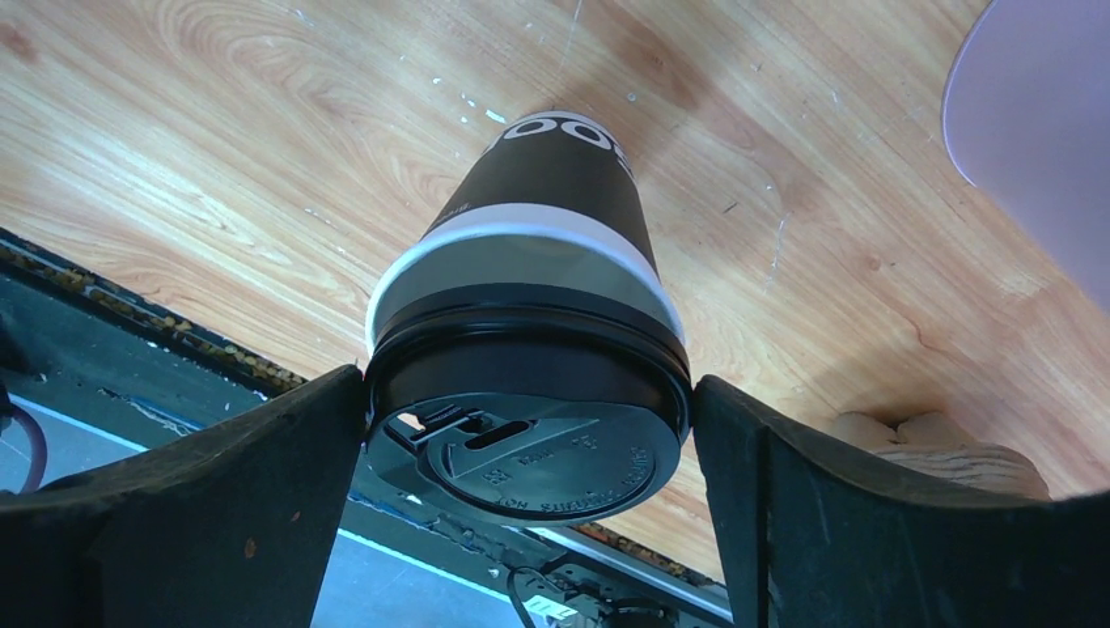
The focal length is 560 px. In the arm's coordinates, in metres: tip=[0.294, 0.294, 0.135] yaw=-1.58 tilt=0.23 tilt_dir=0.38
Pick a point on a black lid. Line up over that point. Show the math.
Black lid: at (537, 446)
Going straight down, the gripper lands at: (526, 378)
Offset right in the picture: about 0.006 m
Offset up in the picture: about 0.004 m
Picture right, in the arm's axes = (cos(yaw), sin(yaw)) = (cos(-1.58), sin(-1.58)) = (-0.009, -1.000)
Picture up, in the arm's axes = (-sin(yaw), cos(yaw)) = (1.000, -0.009)
Move = offset right * picture right + offset up * picture up = 0.006 * (-0.009, -1.000) + 0.004 * (1.000, -0.009) = (0.004, -0.006) m
Target = tip + move = (0.294, 0.294) + (0.004, -0.006) = (0.298, 0.288) m
Length of the move = sqrt(0.004^2 + (-0.006)^2) = 0.007 m
Lined up before the move (within 0.02 m)? 0.007 < 0.02, so yes
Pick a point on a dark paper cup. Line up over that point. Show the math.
Dark paper cup: at (550, 196)
Going straight down, the gripper lands at: (526, 378)
Offset right in the picture: about 0.004 m
Offset up in the picture: about 0.038 m
Picture right, in the arm's axes = (cos(yaw), sin(yaw)) = (cos(-1.58), sin(-1.58)) = (-0.009, -1.000)
Picture up, in the arm's axes = (-sin(yaw), cos(yaw)) = (1.000, -0.009)
Move = offset right * picture right + offset up * picture up = 0.004 * (-0.009, -1.000) + 0.038 * (1.000, -0.009) = (0.038, -0.004) m
Target = tip + move = (0.294, 0.294) + (0.038, -0.004) = (0.332, 0.290) m
Length of the move = sqrt(0.038^2 + (-0.004)^2) = 0.038 m
Lined up before the move (within 0.02 m)? 0.038 >= 0.02, so no
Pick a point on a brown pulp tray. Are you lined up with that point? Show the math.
Brown pulp tray: at (943, 446)
Going straight down, the gripper lands at: (526, 378)
Offset right in the picture: about 0.191 m
Offset up in the picture: about -0.121 m
Picture right, in the arm's axes = (cos(yaw), sin(yaw)) = (cos(-1.58), sin(-1.58)) = (-0.009, -1.000)
Picture up, in the arm's axes = (-sin(yaw), cos(yaw)) = (1.000, -0.009)
Move = offset right * picture right + offset up * picture up = 0.191 * (-0.009, -1.000) + (-0.121) * (1.000, -0.009) = (-0.123, -0.190) m
Target = tip + move = (0.294, 0.294) + (-0.123, -0.190) = (0.171, 0.104) m
Length of the move = sqrt((-0.123)^2 + (-0.190)^2) = 0.226 m
Lined up (within 0.02 m)? 0.226 >= 0.02, so no
